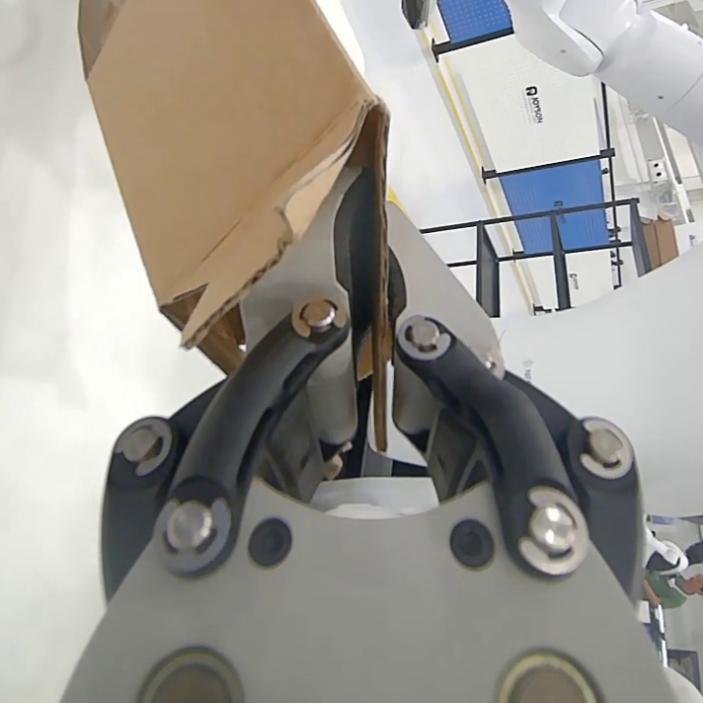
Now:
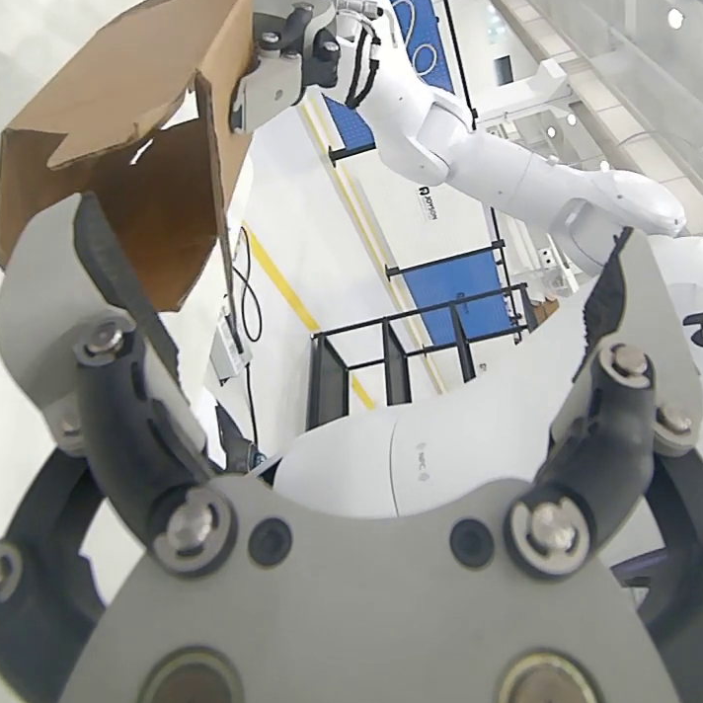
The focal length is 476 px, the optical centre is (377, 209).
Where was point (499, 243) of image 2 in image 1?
[608, 152]
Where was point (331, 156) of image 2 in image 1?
[434, 50]
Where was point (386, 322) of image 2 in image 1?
[481, 226]
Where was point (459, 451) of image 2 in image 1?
[569, 375]
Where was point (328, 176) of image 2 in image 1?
[430, 71]
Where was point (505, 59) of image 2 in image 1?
out of view
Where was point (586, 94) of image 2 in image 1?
out of view
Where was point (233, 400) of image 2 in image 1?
hidden
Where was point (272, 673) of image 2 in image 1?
on the gripper
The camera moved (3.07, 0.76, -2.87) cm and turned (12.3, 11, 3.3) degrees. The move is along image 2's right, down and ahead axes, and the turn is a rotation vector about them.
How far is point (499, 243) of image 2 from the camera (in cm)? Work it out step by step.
Match in image 1: (608, 152)
Lens distortion: small
Corrected for the turn = (608, 152) rotated by (-12.3, -11, -3.3) degrees = (502, 245)
Disparity in x = 502 − 499 = 3 px, too small to triangulate
Depth ≈ 392.8 cm
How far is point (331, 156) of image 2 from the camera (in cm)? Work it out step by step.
Match in image 1: (434, 50)
Lens distortion: small
Corrected for the turn = (434, 50) rotated by (-12.3, -11, -3.3) degrees = (336, 158)
Disparity in x = 336 − 331 = 5 px, too small to triangulate
Depth ≈ 361.2 cm
